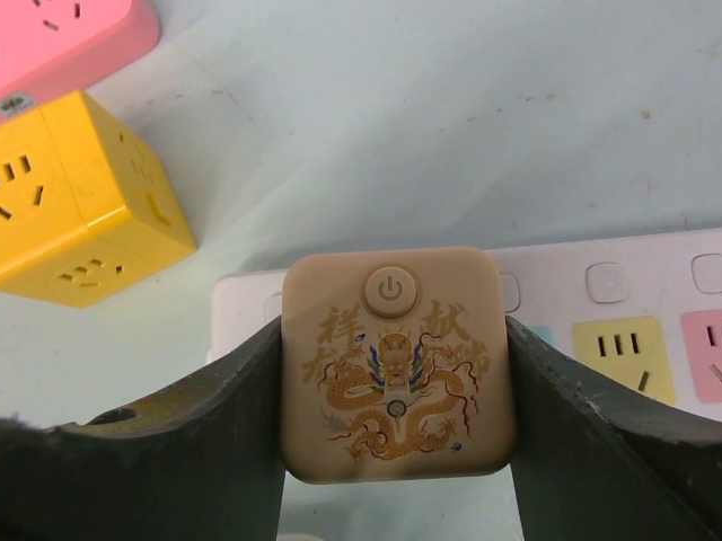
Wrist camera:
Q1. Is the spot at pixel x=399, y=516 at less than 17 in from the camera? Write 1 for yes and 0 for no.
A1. 1

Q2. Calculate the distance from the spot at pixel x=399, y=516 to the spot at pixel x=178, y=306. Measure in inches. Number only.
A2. 5.3

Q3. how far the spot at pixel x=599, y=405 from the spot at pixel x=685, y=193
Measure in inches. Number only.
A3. 7.3

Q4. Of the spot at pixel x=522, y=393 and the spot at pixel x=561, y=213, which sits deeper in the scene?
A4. spot at pixel x=561, y=213

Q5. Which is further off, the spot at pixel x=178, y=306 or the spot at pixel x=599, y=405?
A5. spot at pixel x=178, y=306

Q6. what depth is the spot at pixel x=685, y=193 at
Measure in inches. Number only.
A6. 8.5

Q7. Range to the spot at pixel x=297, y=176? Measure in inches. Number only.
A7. 9.4

